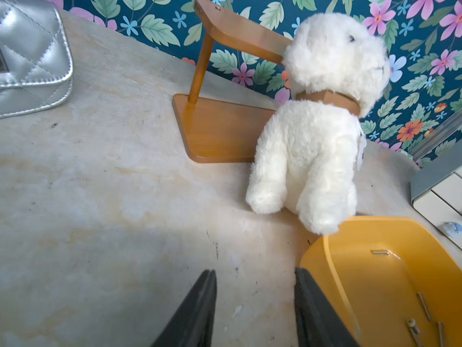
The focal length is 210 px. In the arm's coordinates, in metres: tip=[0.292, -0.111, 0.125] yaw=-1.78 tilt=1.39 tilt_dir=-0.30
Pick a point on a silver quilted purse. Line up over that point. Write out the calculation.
Silver quilted purse: pixel (19, 52)
Going straight down, the gripper lands at: (191, 342)
Error right in the image ≈ -0.215 m
Error up in the image ≈ 0.158 m
Image right, in the arm's axes = (cos(yaw), sin(yaw)) = (cos(-1.78), sin(-1.78)) = (-0.208, -0.978)
Image up, in the arm's axes = (-sin(yaw), cos(yaw)) = (0.978, -0.208)
Move = error right × image right + error up × image up = -0.215 × (-0.208, -0.978) + 0.158 × (0.978, -0.208) = (0.199, 0.177) m
Goal = tip + move = (0.292, -0.111) + (0.199, 0.177) = (0.491, 0.066) m
Distance to move = √(0.199² + 0.177²) = 0.266 m
Lined up to begin with (within 0.02 m)? 0.266 ≥ 0.02, so no
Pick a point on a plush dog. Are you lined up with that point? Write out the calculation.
Plush dog: pixel (311, 141)
Going straight down, the gripper lands at: (191, 342)
Error right in the image ≈ 0.061 m
Error up in the image ≈ 0.145 m
Image right, in the arm's axes = (cos(yaw), sin(yaw)) = (cos(-1.78), sin(-1.78)) = (-0.208, -0.978)
Image up, in the arm's axes = (-sin(yaw), cos(yaw)) = (0.978, -0.208)
Move = error right × image right + error up × image up = 0.061 × (-0.208, -0.978) + 0.145 × (0.978, -0.208) = (0.129, -0.090) m
Goal = tip + move = (0.292, -0.111) + (0.129, -0.090) = (0.421, -0.201) m
Distance to move = √(0.129² + (-0.090)²) = 0.157 m
Lined up (within 0.02 m)? 0.157 ≥ 0.02, so no
